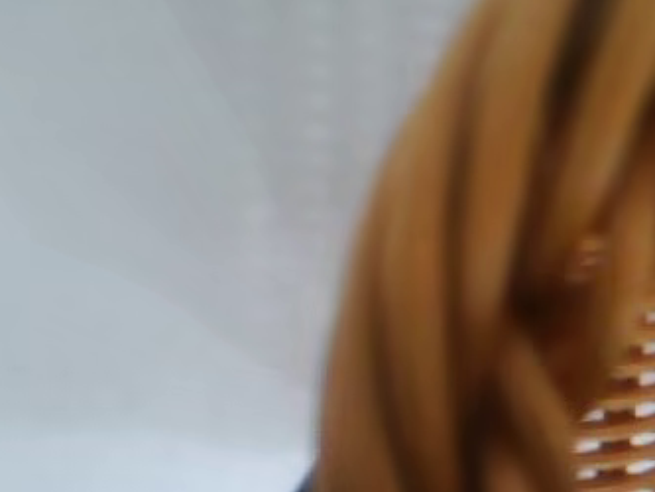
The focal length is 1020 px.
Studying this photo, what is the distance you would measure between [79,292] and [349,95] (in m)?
0.069

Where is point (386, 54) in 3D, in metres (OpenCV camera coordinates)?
(0.013, -0.040, 0.217)

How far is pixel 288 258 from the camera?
0.223 metres

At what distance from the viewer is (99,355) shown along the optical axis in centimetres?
21.7

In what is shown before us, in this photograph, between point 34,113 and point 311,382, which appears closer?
point 34,113

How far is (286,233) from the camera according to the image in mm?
221

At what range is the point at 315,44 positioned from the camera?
212mm

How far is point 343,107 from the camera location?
217mm

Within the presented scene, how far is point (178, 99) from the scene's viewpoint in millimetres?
208

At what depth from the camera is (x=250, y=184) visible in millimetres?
216

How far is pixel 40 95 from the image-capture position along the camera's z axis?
0.658 feet

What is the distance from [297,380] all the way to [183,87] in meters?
0.069

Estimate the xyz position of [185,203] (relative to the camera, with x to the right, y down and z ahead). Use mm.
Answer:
(-29, -9, 214)

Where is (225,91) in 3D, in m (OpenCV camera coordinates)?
(-0.020, -0.031, 0.210)

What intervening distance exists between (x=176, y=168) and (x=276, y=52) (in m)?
0.031

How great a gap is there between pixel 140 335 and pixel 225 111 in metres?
0.050

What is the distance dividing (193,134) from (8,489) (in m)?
0.084

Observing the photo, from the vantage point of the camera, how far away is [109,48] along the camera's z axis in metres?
0.202

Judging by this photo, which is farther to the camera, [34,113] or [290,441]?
[290,441]

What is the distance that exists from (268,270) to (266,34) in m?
0.049
